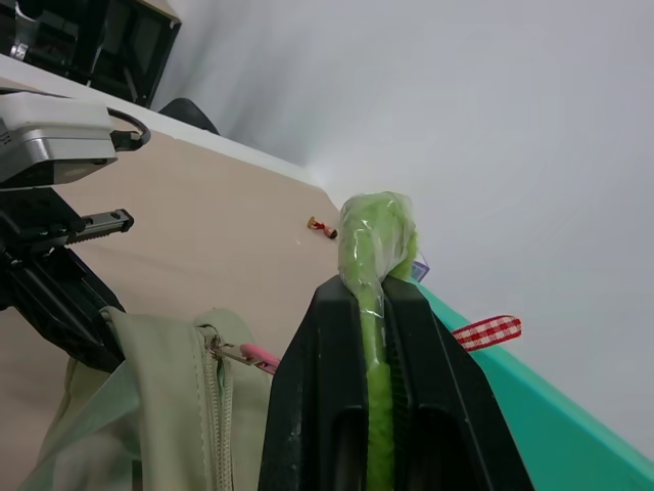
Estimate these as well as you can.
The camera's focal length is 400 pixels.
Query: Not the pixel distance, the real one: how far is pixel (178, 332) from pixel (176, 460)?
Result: 48mm
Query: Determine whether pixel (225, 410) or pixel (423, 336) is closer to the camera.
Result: pixel (423, 336)
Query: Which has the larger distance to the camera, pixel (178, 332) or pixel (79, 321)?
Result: pixel (79, 321)
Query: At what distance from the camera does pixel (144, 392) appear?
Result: 133mm
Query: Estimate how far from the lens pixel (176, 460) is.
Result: 124mm
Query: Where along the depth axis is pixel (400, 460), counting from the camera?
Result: 61mm
